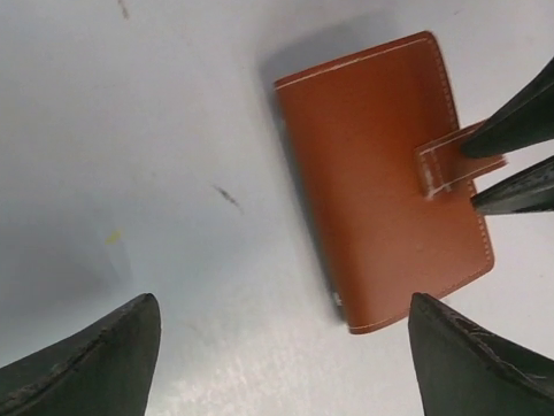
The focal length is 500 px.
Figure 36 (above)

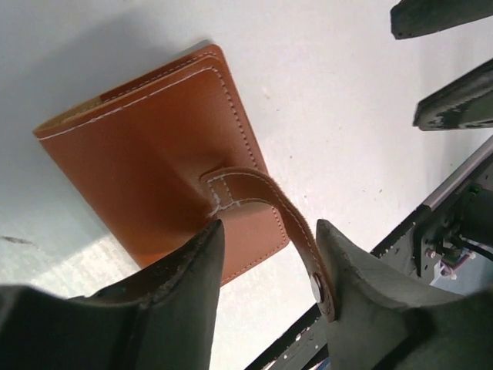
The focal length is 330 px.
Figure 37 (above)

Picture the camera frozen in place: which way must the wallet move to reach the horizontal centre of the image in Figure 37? Right
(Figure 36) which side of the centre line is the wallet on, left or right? Right
